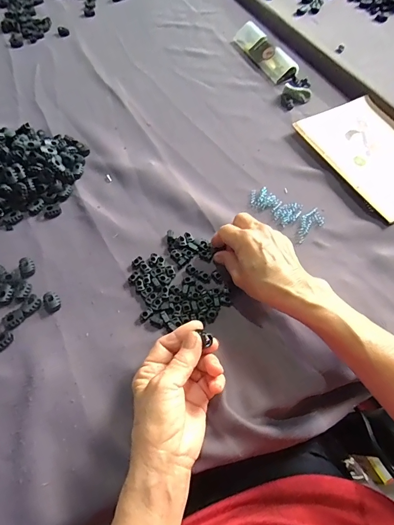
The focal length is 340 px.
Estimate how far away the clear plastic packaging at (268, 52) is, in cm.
60.8
